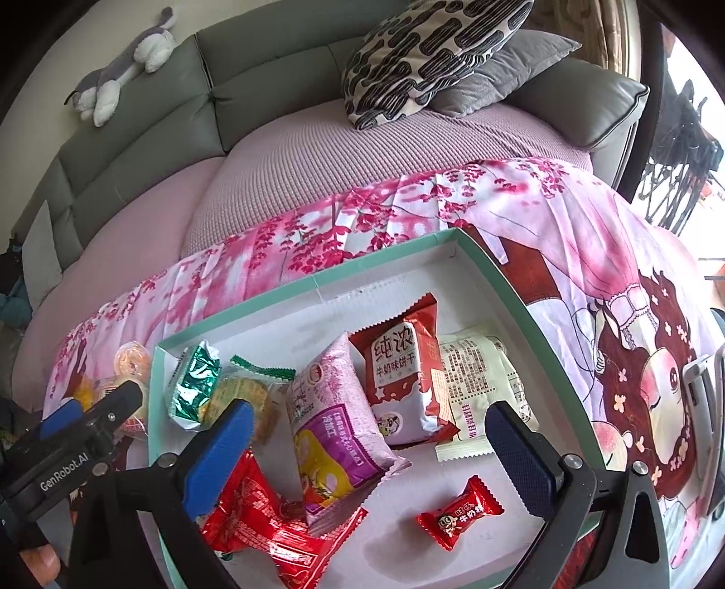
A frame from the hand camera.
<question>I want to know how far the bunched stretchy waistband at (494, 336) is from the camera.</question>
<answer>I can't spot any bunched stretchy waistband.</answer>
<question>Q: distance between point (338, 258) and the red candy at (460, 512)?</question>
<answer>22.3 centimetres</answer>
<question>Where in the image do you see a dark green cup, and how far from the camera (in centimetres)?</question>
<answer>I'd need a view that shows the dark green cup, and this one doesn't.</answer>
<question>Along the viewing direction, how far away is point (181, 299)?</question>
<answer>27.3 centimetres</answer>
